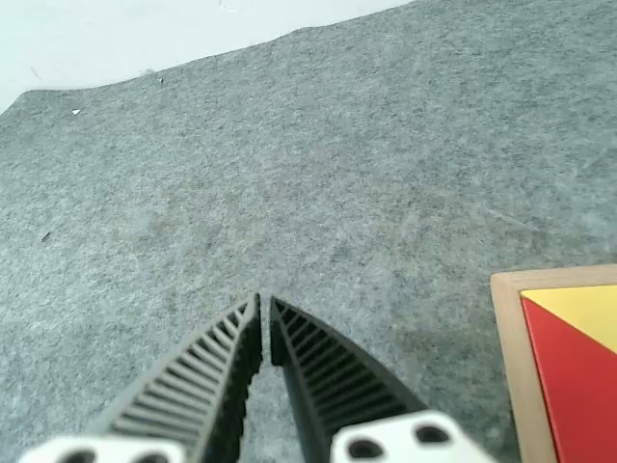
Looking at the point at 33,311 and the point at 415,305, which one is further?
the point at 33,311

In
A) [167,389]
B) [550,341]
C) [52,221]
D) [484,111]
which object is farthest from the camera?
[52,221]

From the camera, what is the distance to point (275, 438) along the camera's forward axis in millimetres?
177

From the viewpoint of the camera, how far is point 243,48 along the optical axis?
38.6cm

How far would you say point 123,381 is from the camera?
8.86 inches

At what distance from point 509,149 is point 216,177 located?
179mm

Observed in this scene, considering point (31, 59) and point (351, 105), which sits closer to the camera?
point (351, 105)

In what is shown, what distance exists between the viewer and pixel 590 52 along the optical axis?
0.24 m

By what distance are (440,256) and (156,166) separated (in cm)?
22.0

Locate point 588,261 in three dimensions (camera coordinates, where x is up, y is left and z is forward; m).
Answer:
(-0.010, -0.115, 0.178)

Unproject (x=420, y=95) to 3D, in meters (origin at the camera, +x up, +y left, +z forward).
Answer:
(0.088, -0.070, 0.271)

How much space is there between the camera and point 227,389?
0.296 feet

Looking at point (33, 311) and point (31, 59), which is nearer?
point (33, 311)

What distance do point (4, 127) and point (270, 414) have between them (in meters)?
0.44

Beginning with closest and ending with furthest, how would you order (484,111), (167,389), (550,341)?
(167,389) < (550,341) < (484,111)

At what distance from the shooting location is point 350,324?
0.20 m

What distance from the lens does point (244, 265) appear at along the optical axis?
0.786 ft

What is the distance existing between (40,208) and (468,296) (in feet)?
1.06

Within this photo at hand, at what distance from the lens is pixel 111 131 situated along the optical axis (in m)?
0.37

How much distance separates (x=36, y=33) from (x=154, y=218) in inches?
11.07

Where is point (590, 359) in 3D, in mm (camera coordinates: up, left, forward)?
(-44, -101, 155)

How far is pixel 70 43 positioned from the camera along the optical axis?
42.6 cm

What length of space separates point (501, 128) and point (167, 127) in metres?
0.25
